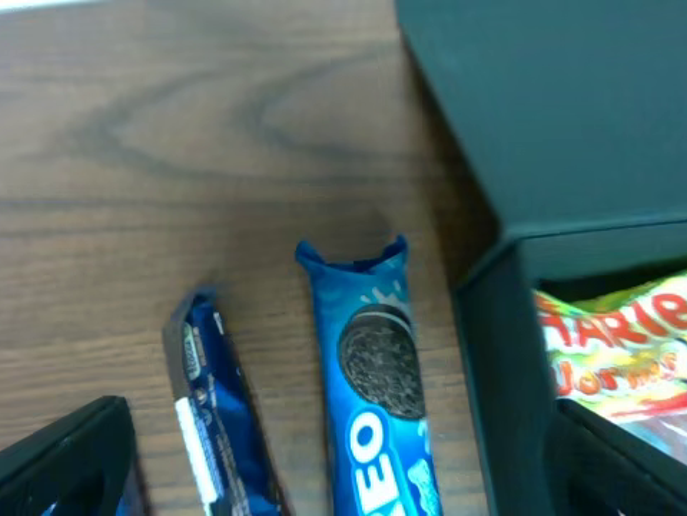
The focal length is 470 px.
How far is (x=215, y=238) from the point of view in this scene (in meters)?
0.24

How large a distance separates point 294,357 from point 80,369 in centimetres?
10.2

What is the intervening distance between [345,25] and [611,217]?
195 mm

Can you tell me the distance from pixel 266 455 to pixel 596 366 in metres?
0.15

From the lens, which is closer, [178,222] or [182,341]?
[182,341]

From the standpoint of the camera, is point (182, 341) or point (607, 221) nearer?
point (607, 221)

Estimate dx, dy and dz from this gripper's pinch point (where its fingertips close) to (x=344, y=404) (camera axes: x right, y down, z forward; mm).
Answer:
(3, 23, 84)

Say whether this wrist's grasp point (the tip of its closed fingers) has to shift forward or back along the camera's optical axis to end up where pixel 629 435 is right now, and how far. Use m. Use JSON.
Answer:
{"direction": "back", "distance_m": 0.019}

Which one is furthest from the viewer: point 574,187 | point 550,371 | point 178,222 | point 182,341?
point 178,222

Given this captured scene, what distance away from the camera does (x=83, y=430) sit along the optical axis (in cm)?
7.7

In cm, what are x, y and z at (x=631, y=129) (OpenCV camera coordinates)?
(11.8, -5.3, 19.2)

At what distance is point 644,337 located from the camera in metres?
0.20

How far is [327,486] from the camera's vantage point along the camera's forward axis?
0.21 metres

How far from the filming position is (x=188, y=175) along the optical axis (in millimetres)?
247

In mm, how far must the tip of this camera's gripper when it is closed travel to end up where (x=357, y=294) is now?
96

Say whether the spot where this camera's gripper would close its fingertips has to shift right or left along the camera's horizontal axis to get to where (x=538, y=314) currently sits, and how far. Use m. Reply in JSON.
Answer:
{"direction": "right", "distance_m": 0.066}

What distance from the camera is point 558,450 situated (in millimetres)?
90

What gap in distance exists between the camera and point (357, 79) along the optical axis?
267mm

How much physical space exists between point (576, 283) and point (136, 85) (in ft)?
0.83

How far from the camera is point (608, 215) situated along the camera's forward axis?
159 mm

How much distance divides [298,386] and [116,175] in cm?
14.8

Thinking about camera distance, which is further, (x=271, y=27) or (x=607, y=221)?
(x=271, y=27)

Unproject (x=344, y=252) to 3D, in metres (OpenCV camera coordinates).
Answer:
(0.000, -0.003, 0.237)

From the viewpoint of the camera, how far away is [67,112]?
258mm

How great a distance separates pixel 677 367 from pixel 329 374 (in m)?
0.15

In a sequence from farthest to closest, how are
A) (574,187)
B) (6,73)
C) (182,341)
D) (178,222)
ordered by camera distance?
(6,73)
(178,222)
(182,341)
(574,187)

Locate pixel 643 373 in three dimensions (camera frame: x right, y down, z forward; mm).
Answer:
(126, 49, 197)
